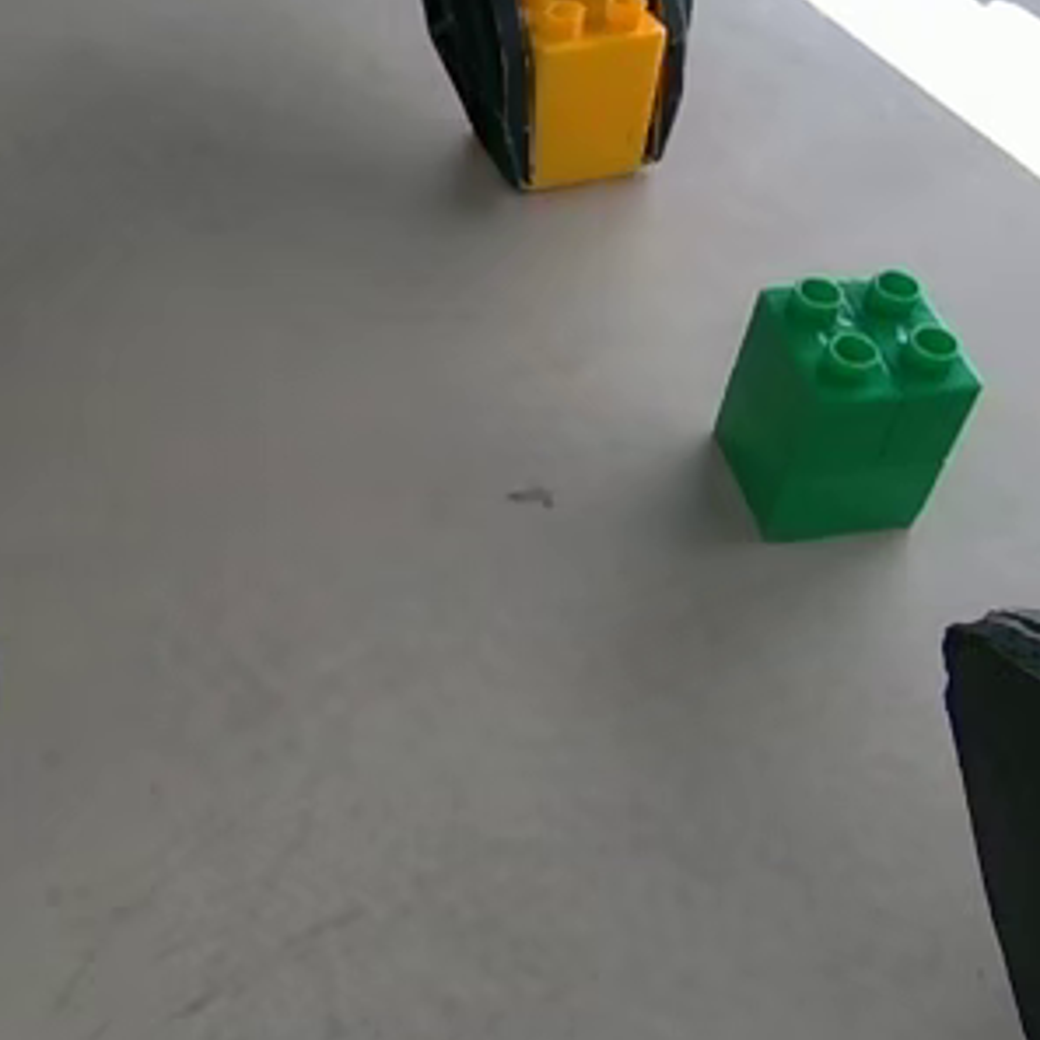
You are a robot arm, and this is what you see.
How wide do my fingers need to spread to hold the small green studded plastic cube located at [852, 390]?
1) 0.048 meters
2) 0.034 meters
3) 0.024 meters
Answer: 1
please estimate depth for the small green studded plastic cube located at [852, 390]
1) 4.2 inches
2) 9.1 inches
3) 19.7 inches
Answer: 2
